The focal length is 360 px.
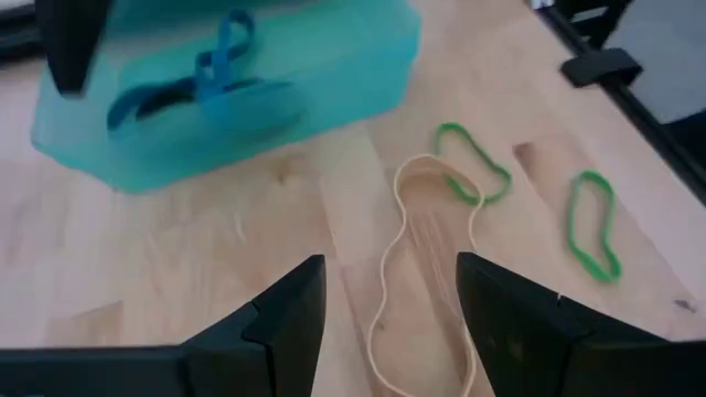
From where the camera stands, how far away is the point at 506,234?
0.226 meters

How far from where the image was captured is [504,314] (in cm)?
7.8

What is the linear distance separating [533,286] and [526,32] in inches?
12.20

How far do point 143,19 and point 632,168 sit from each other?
0.444 meters

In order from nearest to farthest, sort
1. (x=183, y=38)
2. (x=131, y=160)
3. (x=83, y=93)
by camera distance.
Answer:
1. (x=83, y=93)
2. (x=131, y=160)
3. (x=183, y=38)

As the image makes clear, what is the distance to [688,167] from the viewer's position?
237 millimetres

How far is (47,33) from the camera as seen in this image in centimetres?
13.6

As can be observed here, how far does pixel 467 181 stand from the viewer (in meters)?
0.247

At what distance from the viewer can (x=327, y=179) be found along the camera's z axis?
25.8 cm

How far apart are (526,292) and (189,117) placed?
210 mm

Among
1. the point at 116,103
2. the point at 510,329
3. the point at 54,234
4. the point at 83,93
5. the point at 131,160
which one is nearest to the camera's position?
the point at 510,329

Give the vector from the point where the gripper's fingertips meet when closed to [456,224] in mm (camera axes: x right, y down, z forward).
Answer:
(55, -5, 123)

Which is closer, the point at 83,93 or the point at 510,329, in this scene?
the point at 510,329

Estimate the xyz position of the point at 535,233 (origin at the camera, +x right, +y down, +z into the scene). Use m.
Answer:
(0.113, 0.019, 0.225)

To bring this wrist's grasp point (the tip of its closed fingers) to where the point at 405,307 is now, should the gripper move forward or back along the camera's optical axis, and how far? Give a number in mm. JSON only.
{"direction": "forward", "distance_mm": 100}

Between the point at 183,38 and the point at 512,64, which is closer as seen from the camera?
the point at 512,64

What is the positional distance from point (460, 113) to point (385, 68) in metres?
0.074

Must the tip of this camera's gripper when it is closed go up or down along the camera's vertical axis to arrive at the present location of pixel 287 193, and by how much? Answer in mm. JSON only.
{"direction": "up", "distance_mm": 26}

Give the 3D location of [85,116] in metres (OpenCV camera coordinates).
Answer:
(-0.205, -0.066, 0.268)

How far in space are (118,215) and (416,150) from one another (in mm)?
223

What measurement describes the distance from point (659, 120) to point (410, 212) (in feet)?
0.658

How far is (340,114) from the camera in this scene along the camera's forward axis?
265 mm

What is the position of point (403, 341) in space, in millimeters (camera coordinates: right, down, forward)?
(27, 78, 201)

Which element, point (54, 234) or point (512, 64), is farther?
point (512, 64)

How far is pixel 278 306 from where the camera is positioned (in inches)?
2.83

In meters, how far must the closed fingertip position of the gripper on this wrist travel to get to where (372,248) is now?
0.120

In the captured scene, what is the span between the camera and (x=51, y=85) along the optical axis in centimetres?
24.2
